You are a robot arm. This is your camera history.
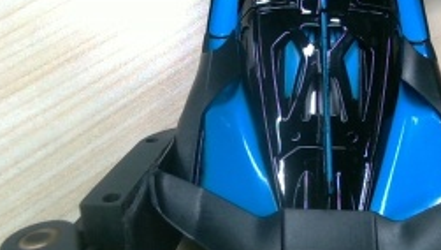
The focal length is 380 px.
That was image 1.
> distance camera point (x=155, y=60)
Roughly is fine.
14 centimeters
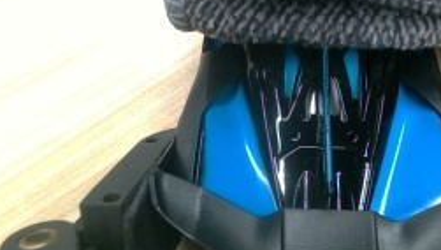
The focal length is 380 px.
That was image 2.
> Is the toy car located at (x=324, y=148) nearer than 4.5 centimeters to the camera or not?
no
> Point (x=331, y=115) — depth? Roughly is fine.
8 centimeters
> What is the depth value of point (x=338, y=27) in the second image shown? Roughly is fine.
7 centimeters
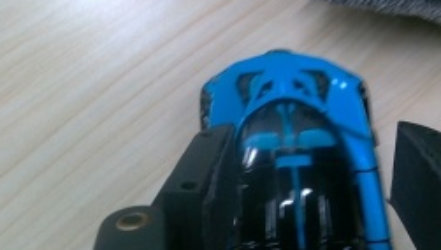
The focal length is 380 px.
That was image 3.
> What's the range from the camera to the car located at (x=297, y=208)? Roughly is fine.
12 centimeters
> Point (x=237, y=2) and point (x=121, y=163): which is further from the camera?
point (x=237, y=2)
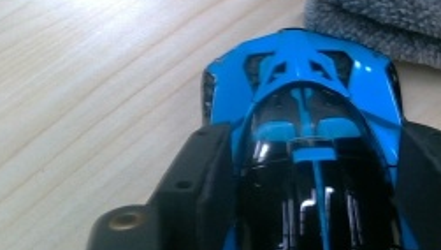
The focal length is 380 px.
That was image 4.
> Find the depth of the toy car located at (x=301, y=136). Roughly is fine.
10 centimeters
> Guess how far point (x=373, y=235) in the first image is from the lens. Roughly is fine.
6 centimeters
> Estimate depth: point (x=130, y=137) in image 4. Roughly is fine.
15 centimeters
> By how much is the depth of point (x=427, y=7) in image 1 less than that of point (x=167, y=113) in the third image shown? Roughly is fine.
4 centimeters
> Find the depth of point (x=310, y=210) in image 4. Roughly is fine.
8 centimeters
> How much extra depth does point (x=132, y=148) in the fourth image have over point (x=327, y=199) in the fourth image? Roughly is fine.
6 centimeters
